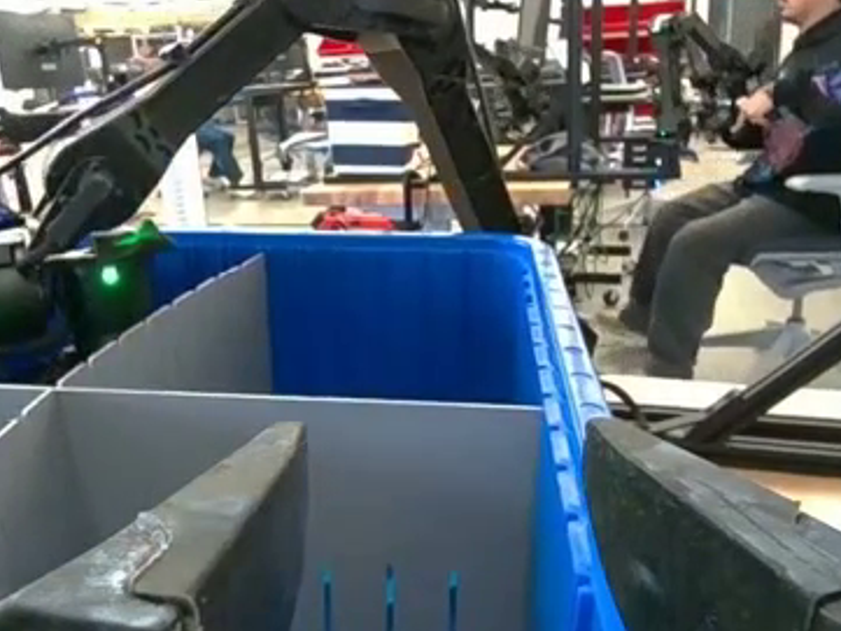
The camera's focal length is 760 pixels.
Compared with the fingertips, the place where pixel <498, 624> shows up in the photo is lower.
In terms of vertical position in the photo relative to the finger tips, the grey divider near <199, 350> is further up.
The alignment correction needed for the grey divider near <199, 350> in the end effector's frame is 0.13 meters left and 0.13 meters down.
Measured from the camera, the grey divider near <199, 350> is 0.49 meters away.
